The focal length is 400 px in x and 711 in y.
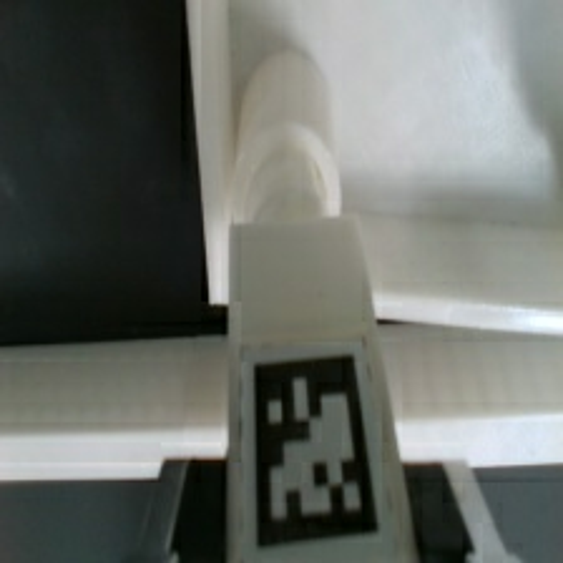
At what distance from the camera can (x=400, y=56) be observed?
130 millimetres

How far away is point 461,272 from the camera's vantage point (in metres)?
0.147

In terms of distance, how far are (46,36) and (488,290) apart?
6.41 inches

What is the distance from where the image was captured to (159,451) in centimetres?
17.4

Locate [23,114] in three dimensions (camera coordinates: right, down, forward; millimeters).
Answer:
(-97, -34, 148)

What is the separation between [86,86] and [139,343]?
0.071m

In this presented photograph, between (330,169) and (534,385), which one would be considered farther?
(534,385)

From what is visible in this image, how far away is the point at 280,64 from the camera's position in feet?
0.419

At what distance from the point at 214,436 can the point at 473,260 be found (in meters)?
0.111

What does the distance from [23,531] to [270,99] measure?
0.272 m

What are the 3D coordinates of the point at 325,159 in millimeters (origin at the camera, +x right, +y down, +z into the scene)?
(11, -19, 111)

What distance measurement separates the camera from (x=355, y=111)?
5.47 inches

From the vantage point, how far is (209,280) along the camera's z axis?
5.26 inches

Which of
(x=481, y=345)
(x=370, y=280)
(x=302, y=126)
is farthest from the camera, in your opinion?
(x=481, y=345)

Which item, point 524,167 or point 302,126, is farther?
point 524,167

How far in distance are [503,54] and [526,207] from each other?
4.0 centimetres

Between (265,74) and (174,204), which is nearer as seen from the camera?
(265,74)

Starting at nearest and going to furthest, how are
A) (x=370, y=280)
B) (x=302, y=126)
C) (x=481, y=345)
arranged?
(x=302, y=126) < (x=370, y=280) < (x=481, y=345)

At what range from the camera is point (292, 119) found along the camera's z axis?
11.2cm

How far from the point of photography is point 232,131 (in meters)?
0.133

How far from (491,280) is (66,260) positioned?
6.88 inches

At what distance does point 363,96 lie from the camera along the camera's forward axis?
0.448ft

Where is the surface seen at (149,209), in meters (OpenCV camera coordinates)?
(-0.056, -0.015, 0.163)
